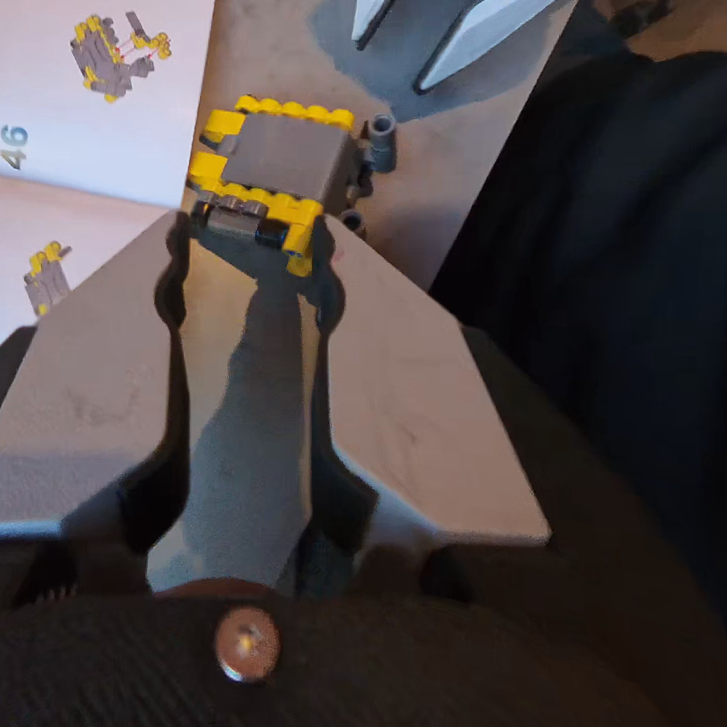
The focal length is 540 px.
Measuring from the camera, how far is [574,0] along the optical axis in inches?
8.78

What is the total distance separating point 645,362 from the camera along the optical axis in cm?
19.2

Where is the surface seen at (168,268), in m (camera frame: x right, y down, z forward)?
(-0.040, -0.020, 0.101)

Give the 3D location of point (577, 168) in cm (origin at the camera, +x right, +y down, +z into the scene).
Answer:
(8.1, -8.0, 22.3)

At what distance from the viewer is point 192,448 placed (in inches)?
6.35

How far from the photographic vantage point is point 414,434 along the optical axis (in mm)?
81

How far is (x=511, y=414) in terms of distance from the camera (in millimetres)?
87

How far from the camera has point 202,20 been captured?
15.1cm

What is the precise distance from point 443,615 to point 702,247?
17.7 centimetres

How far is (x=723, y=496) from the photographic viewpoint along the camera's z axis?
0.178m

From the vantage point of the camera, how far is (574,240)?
213 mm

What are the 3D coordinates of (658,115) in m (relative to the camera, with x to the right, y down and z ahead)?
(0.110, -0.098, 0.221)

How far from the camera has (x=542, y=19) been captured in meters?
0.215
